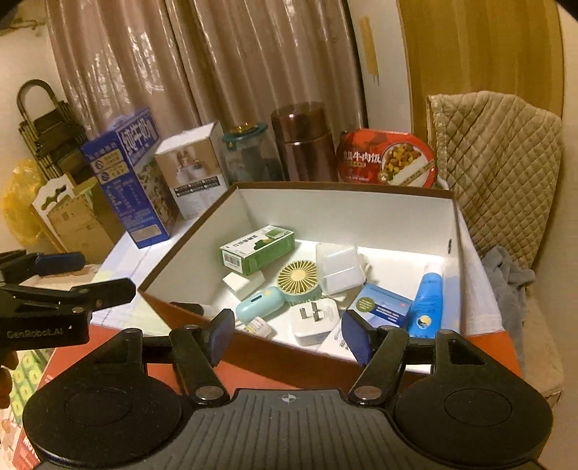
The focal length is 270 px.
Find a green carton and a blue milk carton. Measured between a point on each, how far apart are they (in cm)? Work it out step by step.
Green carton: pixel (258, 248), depth ≈ 39.6 cm
Blue milk carton: pixel (128, 177), depth ≈ 46.1 cm
Difference in the image plane ≈ 31.2 cm
Depth difference = 46.1 - 39.6 = 6.5 cm
Straight-line distance = √(difference in the image plane² + depth difference²) = √(31.2² + 6.5²) = 31.9 cm
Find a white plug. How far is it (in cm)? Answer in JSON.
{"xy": [314, 319], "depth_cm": 31.5}
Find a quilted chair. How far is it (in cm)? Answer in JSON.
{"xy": [502, 162], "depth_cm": 46.2}
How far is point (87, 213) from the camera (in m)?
0.981
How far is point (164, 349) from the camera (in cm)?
8.0
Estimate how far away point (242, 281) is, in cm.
39.2
